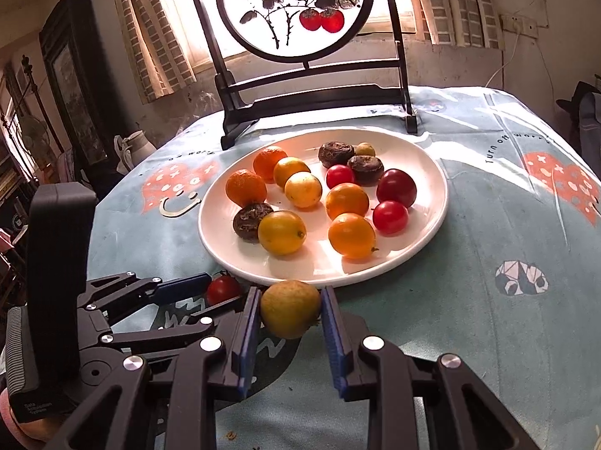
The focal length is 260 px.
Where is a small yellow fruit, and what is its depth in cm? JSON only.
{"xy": [303, 190], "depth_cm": 25.0}
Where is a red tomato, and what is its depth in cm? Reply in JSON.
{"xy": [390, 215], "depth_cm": 20.3}
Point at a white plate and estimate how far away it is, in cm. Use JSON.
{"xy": [317, 265], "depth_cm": 21.0}
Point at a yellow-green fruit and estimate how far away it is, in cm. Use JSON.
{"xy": [289, 304], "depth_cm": 10.9}
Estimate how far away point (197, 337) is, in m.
0.126
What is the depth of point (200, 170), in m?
0.416
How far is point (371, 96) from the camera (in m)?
0.408
